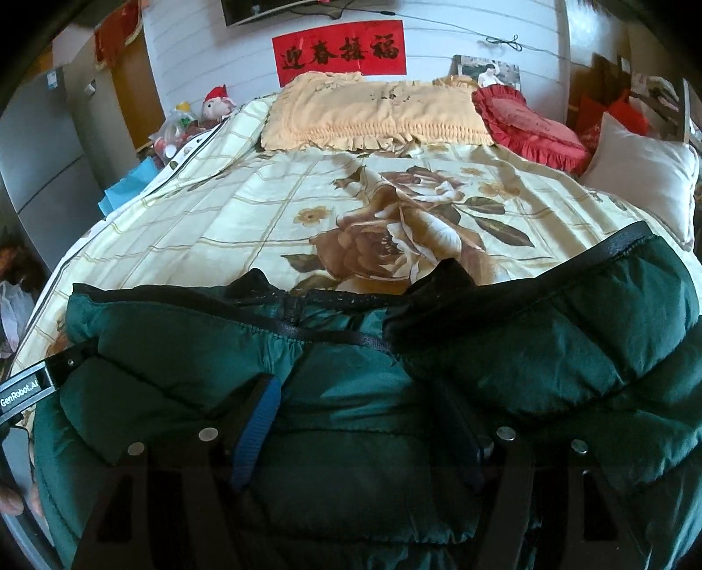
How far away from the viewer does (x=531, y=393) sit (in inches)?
3.56

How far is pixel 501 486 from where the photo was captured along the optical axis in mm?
51

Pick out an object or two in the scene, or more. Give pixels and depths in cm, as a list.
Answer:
- jacket (358, 391): 11.5 cm
- pillows (373, 114): 58.4 cm

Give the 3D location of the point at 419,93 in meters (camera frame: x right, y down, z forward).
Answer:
(0.193, -0.637, 0.584)

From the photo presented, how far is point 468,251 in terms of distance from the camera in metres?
0.21

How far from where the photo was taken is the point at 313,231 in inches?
10.72

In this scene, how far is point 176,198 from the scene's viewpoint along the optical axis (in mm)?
452

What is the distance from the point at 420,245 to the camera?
0.773ft

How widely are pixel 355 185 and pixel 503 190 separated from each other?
0.677 ft

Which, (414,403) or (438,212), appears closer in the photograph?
(414,403)

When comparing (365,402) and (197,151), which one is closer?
(365,402)

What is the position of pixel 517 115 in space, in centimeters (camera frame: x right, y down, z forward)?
(46.8, -56.2, 51.4)

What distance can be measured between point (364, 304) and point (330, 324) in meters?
0.02

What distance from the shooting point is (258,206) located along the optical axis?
0.33 meters

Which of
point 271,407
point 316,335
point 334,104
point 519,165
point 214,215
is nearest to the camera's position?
point 271,407

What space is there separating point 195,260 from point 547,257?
0.37 meters

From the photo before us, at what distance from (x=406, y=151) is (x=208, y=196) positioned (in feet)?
1.52

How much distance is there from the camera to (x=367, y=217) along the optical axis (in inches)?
10.88
